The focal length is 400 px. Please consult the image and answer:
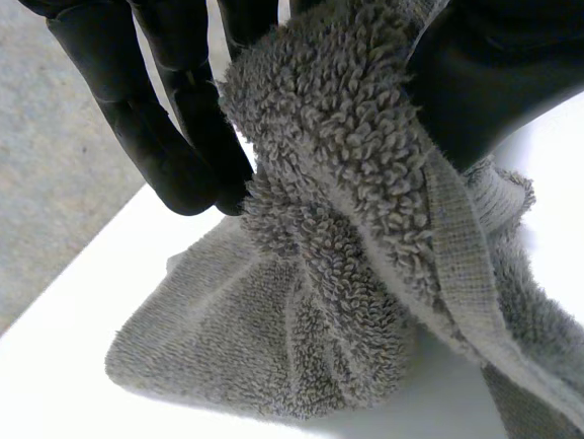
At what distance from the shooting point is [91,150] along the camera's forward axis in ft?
2.015

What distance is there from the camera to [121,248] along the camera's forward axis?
1.800ft

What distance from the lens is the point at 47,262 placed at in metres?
0.616

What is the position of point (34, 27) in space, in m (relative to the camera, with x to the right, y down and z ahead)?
(-0.352, -0.262, 0.548)

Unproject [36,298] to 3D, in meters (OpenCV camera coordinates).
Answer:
(-0.391, 0.121, 0.615)

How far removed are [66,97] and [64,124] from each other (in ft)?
0.125

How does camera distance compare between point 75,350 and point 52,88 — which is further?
point 52,88

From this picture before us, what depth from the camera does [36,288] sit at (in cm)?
61.5

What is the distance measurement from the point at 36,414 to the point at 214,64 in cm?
55.0

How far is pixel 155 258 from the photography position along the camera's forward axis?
18.76 inches

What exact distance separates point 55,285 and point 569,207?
0.658 meters

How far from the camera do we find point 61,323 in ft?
1.658

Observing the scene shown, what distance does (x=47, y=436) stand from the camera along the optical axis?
0.367 meters

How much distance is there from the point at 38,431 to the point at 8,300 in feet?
0.981

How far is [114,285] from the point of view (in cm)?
49.0

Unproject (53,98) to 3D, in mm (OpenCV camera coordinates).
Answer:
(-343, -173, 575)

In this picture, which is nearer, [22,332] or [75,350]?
[75,350]

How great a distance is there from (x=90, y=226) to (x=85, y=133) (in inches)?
5.71

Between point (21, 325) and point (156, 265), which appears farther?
point (21, 325)

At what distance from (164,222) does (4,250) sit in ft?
0.864

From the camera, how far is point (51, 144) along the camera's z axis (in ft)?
1.924
